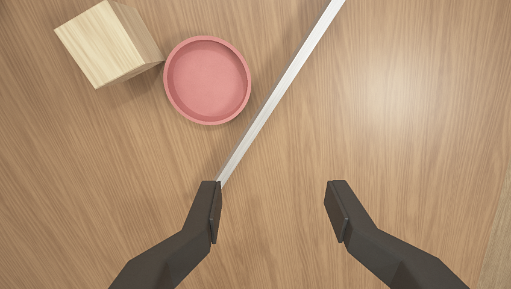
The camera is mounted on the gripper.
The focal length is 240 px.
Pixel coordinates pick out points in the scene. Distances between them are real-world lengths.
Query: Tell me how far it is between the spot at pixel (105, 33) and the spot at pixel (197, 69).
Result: 7.0 centimeters
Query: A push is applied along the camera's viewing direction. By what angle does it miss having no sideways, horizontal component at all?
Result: 22 deg
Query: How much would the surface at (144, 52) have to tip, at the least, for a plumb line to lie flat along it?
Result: 0 deg
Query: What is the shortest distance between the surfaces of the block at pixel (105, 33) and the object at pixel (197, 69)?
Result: 0.6 centimeters
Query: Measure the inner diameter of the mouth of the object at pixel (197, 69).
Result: 6.7 centimeters
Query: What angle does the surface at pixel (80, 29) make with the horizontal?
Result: 0 deg
